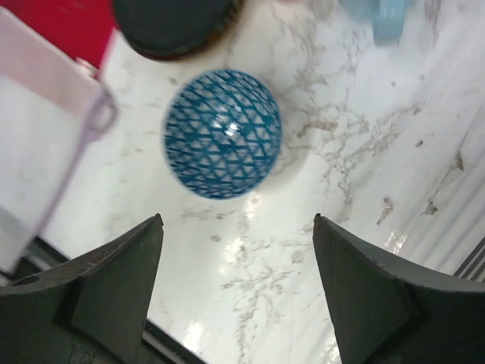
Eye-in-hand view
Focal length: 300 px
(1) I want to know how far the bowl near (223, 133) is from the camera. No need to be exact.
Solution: 31 centimetres or so.
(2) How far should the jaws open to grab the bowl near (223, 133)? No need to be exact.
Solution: 11 centimetres or so.
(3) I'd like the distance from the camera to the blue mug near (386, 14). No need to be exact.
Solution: Roughly 22 centimetres.
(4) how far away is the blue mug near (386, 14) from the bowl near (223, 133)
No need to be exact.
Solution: approx 17 centimetres
